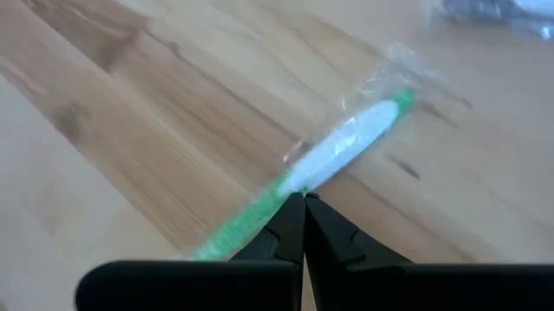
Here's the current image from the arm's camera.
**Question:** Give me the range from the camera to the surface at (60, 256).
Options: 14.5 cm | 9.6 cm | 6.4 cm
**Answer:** 14.5 cm

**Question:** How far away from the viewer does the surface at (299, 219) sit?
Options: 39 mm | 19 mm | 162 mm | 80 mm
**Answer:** 80 mm

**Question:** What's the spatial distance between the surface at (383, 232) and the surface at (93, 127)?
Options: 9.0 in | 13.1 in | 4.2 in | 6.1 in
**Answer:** 6.1 in

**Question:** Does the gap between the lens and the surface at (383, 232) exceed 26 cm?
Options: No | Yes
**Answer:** No

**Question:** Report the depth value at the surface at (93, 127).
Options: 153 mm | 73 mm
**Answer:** 153 mm

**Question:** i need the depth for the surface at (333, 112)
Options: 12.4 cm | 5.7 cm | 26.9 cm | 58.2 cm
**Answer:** 12.4 cm

